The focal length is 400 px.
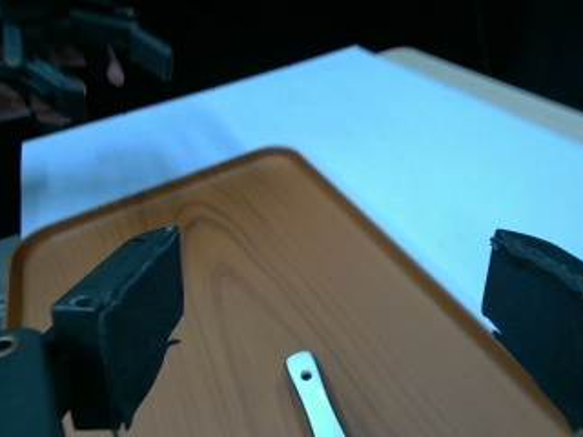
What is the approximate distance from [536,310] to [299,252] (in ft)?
0.753

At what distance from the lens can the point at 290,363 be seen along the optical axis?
0.746 ft

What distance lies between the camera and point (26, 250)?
335 millimetres

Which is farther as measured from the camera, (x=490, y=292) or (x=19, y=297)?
(x=19, y=297)

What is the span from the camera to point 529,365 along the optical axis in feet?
0.265

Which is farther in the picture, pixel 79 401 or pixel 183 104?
pixel 183 104

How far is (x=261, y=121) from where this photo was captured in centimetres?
47.8

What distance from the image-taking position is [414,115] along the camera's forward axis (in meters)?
0.448

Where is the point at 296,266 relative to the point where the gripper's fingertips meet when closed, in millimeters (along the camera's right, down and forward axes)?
(-6, 27, 181)

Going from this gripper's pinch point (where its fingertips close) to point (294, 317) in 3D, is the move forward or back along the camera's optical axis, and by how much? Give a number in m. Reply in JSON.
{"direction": "forward", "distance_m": 0.147}

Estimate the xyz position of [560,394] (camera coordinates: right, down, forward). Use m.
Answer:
(0.050, 0.033, 0.072)

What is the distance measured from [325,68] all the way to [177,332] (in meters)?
0.453

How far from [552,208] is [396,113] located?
0.202m

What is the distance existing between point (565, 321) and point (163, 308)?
0.253ft

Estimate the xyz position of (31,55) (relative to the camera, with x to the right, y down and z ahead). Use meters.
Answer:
(-0.170, -0.107, 0.259)

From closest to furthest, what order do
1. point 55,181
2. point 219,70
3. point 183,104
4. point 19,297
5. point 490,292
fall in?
point 490,292 < point 19,297 < point 55,181 < point 183,104 < point 219,70

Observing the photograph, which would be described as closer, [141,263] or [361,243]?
[141,263]

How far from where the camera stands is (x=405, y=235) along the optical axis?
0.308 meters

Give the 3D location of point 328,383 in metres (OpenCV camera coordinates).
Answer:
(0.021, 0.094, 0.224)

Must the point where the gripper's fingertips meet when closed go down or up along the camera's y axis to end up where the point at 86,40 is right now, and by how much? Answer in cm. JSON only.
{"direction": "up", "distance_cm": 14.5}

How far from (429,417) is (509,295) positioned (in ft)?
0.486

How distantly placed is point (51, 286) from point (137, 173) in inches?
6.02

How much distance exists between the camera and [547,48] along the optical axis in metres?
1.215

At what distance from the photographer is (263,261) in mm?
301

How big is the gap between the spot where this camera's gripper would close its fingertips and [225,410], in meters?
0.152

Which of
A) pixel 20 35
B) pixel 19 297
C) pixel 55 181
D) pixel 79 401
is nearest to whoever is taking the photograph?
pixel 79 401

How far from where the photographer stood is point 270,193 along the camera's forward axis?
14.26 inches
